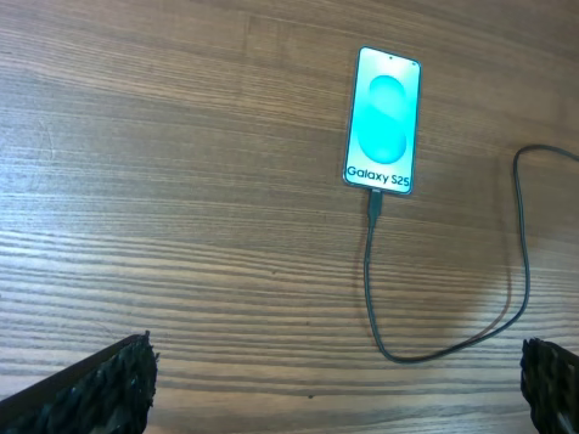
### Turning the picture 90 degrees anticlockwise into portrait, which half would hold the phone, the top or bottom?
top

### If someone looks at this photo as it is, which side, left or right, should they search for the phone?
right

